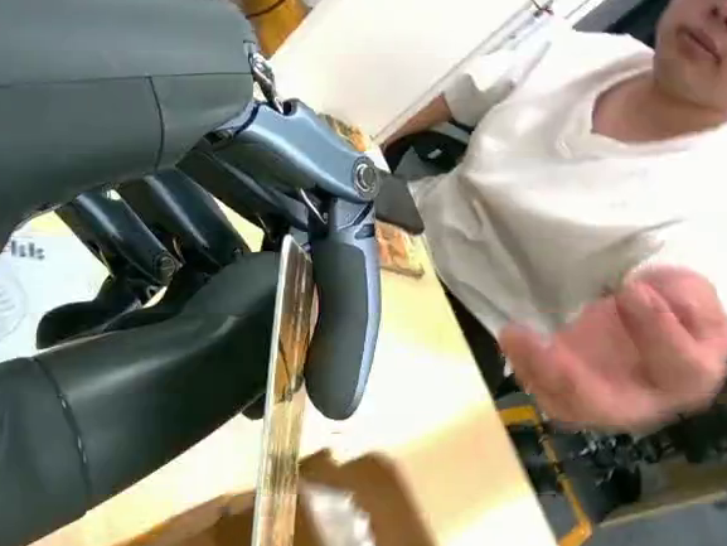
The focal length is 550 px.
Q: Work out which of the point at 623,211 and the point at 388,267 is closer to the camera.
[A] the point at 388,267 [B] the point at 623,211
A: [A]
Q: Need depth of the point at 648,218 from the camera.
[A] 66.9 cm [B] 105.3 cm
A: [A]
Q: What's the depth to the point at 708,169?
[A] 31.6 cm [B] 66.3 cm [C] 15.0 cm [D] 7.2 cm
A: [B]
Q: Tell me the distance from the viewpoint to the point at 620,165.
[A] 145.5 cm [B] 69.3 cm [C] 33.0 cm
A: [B]
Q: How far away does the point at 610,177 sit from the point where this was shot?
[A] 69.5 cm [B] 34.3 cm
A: [A]
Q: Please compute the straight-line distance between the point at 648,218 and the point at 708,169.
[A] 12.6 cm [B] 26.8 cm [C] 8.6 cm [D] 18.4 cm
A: [C]
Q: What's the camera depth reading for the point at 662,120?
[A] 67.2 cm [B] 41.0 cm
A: [A]
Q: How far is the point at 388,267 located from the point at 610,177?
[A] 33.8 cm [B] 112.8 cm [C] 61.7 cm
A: [A]
